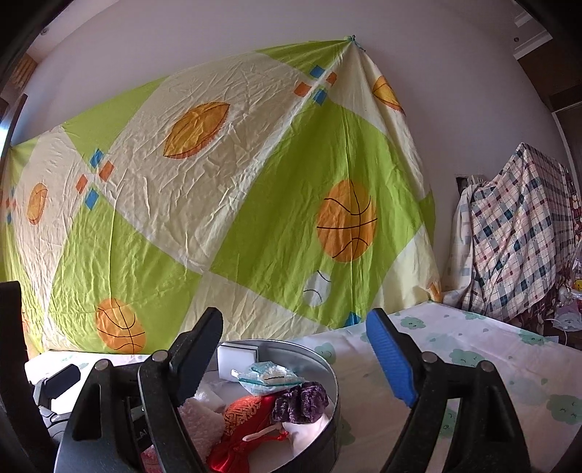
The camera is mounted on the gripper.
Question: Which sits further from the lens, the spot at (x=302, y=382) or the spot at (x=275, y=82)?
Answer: It would be the spot at (x=275, y=82).

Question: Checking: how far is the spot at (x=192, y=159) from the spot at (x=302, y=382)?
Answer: ~41.6 centimeters

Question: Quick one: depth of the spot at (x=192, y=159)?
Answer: That's 38.1 centimeters.

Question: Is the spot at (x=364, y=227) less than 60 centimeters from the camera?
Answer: Yes

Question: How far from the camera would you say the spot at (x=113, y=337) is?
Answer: 36.8 centimeters or so.

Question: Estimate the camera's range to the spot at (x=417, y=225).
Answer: That's 42.1 centimeters.

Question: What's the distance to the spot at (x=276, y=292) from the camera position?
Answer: The camera is 44.2 centimeters from the spot at (x=276, y=292).

